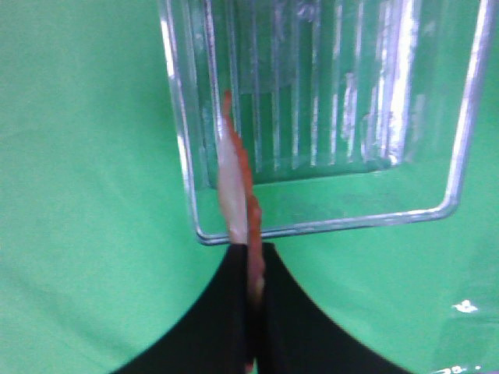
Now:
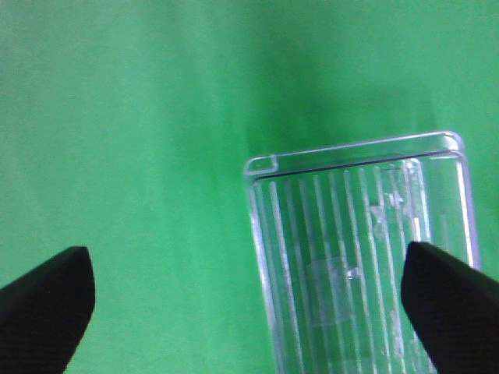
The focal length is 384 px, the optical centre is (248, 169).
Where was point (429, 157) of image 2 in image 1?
out of view
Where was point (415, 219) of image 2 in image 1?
out of view
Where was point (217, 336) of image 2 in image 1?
[102, 99]
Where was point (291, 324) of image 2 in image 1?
[209, 87]
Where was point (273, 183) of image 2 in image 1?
out of view
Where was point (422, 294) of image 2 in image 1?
on the gripper
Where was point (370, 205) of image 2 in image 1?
out of view
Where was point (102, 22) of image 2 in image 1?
out of view
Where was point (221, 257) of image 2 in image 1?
out of view
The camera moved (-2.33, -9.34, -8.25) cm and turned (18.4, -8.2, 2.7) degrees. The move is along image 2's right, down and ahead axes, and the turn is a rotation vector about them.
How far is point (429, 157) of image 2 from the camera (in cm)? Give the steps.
In image 1: out of view, so can't triangulate
Depth ~ 27.7 cm
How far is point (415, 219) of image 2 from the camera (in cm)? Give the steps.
In image 1: out of view, so can't triangulate
Depth ~ 28.4 cm
